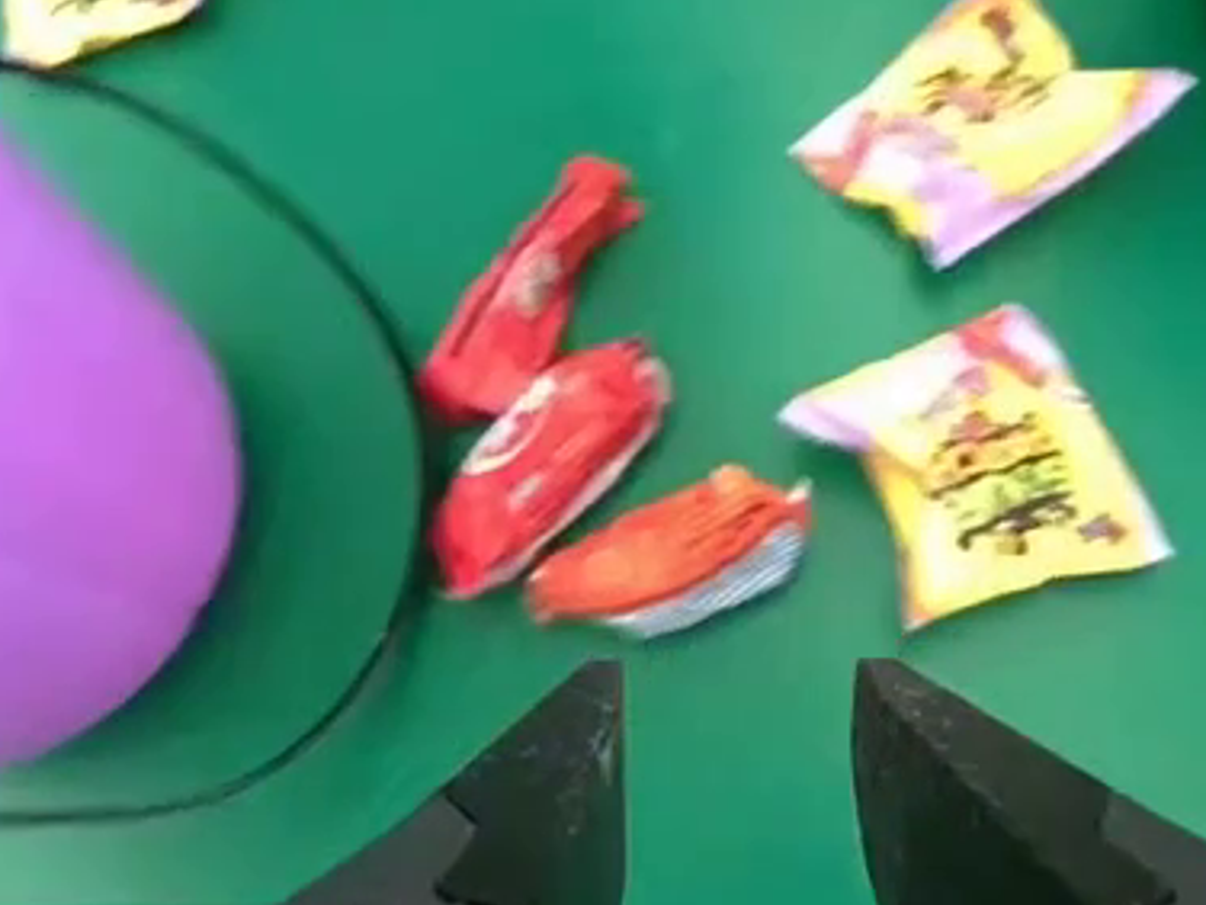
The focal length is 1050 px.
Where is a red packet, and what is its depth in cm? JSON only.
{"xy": [498, 344], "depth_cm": 28.7}
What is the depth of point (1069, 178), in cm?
27.3
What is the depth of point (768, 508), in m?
0.253
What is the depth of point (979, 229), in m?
0.276
